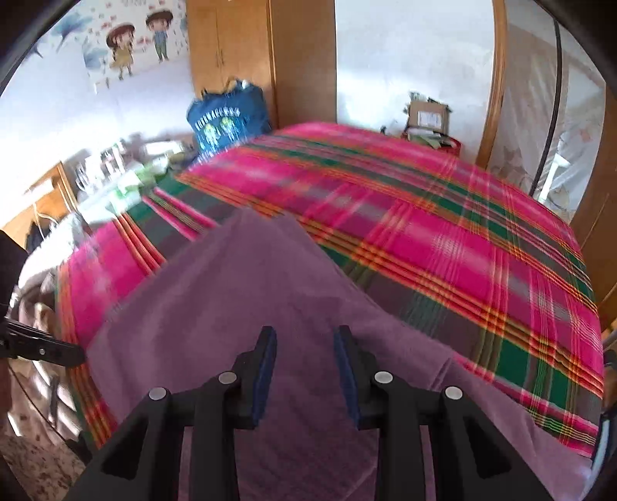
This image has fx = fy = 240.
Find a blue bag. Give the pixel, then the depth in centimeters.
(228, 120), 67.5 cm
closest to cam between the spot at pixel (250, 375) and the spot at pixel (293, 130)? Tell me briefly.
Closer: the spot at pixel (250, 375)
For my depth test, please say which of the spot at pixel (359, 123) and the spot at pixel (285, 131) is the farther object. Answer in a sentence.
The spot at pixel (359, 123) is the farther one.
